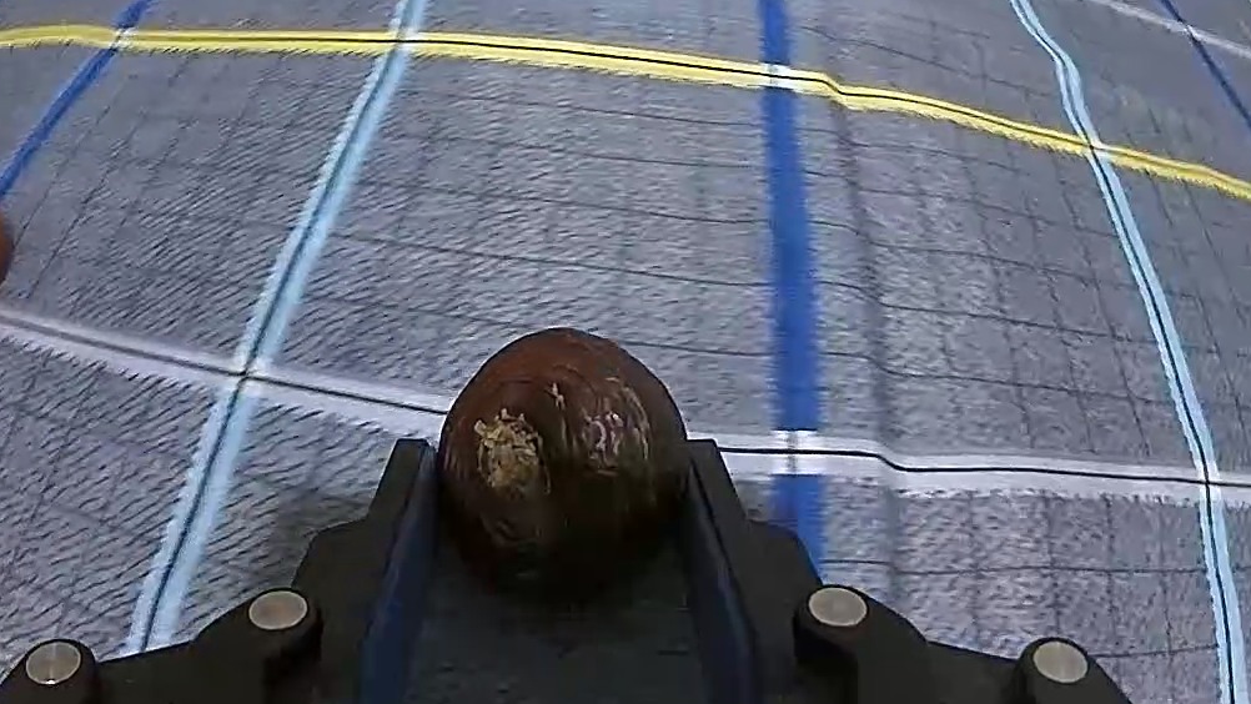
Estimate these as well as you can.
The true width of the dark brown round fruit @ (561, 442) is 1.3 inches.
